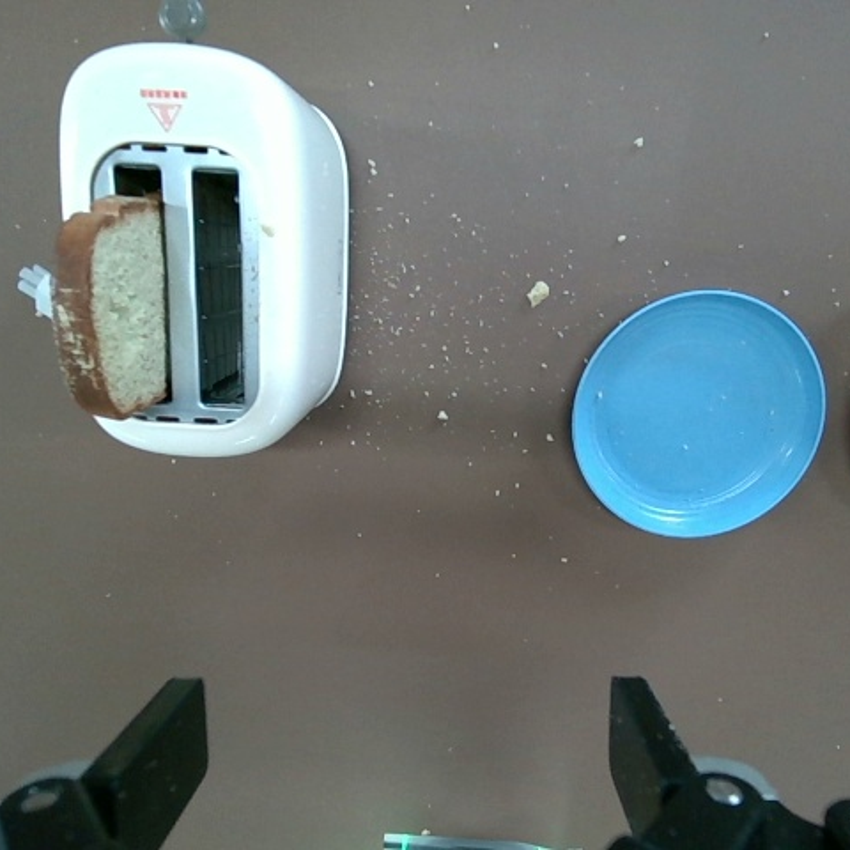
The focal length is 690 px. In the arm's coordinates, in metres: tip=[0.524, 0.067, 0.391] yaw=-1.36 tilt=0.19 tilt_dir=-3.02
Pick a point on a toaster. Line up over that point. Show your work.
Toaster: pixel (298, 231)
Going straight down, the gripper lands at: (448, 371)
Offset right in the image ≈ -0.077 m
Offset up in the image ≈ 0.109 m
Image right, in the arm's axes = (cos(yaw), sin(yaw)) = (cos(-1.36), sin(-1.36)) = (0.209, -0.978)
Image up, in the arm's axes = (-sin(yaw), cos(yaw)) = (0.978, 0.209)
Move = offset right × image right + offset up × image up = -0.077 × (0.209, -0.978) + 0.109 × (0.978, 0.209) = (0.091, 0.098) m
Goal = tip + move = (0.524, 0.067) + (0.091, 0.098) = (0.615, 0.165) m
Distance to move = √(0.091² + 0.098²) = 0.134 m
Lined up before moving (within 0.02 m)? 0.134 ≥ 0.02, so no
